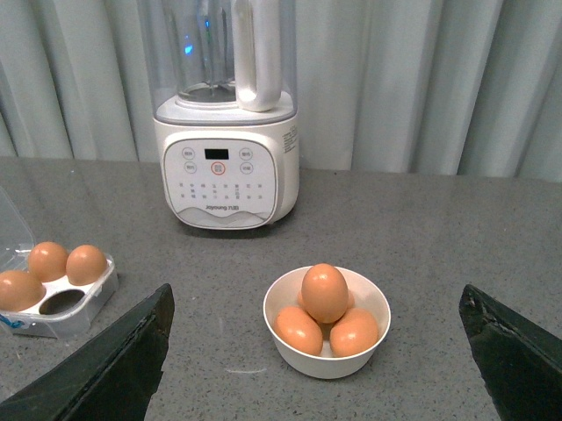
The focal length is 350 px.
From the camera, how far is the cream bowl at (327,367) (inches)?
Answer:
Around 11.5 inches.
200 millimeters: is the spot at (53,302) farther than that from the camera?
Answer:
yep
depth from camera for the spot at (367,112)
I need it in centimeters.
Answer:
Around 68.9 centimeters.
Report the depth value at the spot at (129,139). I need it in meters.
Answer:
About 0.732 meters from the camera.
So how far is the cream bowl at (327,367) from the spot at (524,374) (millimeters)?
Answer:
~235 millimeters
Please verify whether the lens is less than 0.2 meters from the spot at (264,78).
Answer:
nope
